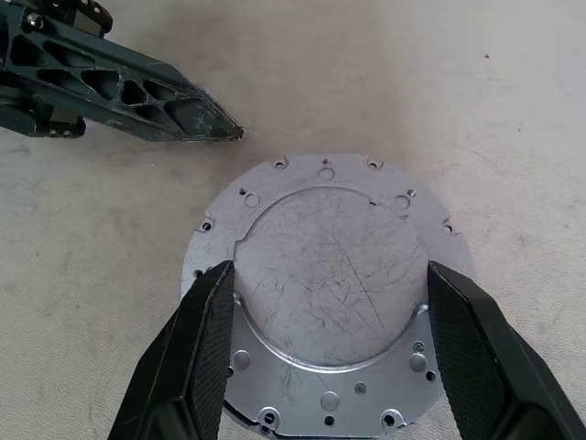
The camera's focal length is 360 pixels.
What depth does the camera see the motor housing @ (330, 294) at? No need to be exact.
99 millimeters
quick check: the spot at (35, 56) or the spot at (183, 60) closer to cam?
the spot at (35, 56)
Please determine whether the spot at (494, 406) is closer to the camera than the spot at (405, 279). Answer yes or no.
yes
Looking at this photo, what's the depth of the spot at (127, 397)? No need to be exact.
62 millimeters
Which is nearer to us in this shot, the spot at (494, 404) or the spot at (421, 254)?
the spot at (494, 404)
